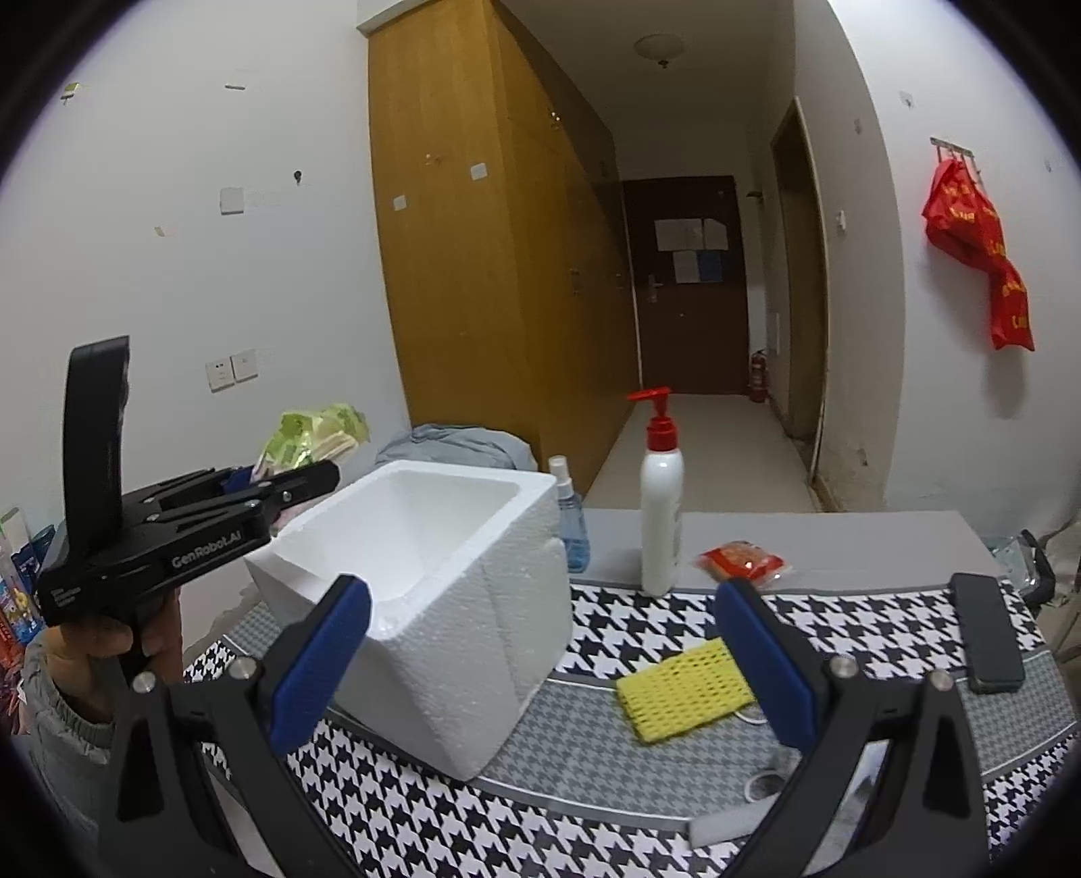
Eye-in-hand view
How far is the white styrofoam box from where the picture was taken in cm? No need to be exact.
20 centimeters
